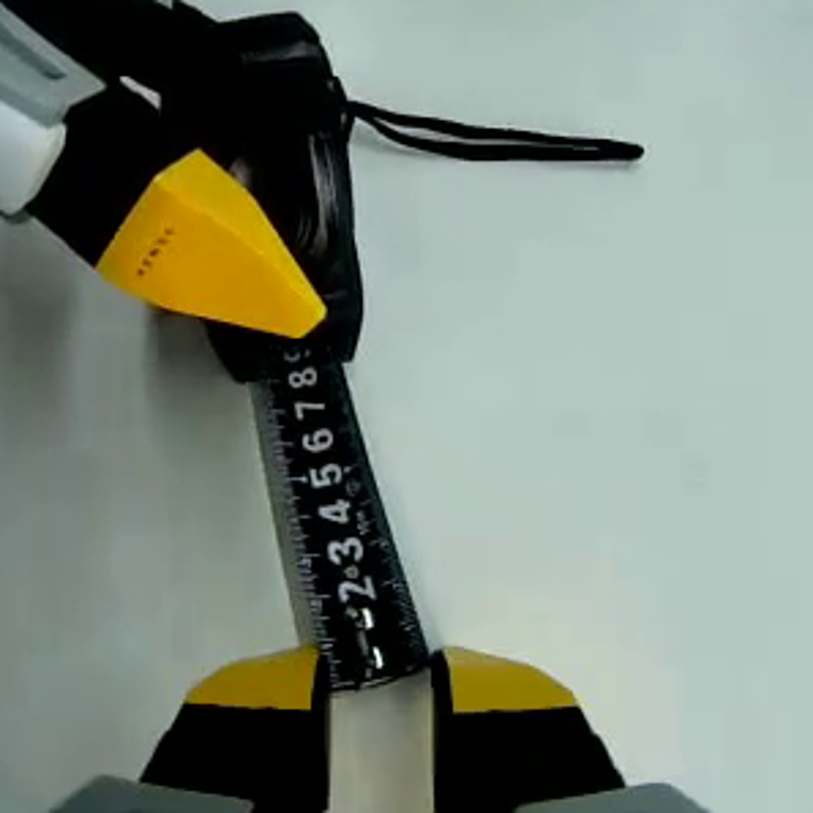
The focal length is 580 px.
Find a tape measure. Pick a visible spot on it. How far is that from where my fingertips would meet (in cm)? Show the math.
Where the fingertips would meet: at (402, 643), depth ~ 12.5 cm
Tape measure: at (342, 563), depth ~ 12.5 cm
Forward = object depth - fingertip depth = 12.5 - 12.5 = 0.0 cm
Right of the fingertips ~ -1.4 cm
Down from the fingertips ~ -2.1 cm
Distance = sqrt(forward**2 + right**2 + down**2) = sqrt(0.0**2 + (-1.4)**2 + (-2.1)**2) = 2.5 cm
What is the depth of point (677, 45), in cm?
30.2
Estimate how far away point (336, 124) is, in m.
0.126
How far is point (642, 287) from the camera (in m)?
0.183
